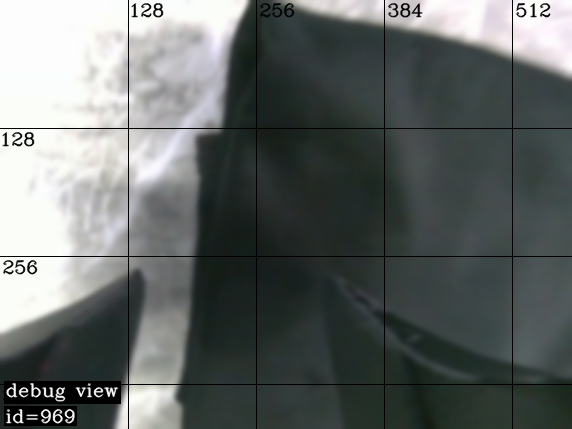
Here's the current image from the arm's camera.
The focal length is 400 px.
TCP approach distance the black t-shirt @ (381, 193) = 1.6 in
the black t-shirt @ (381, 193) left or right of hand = right
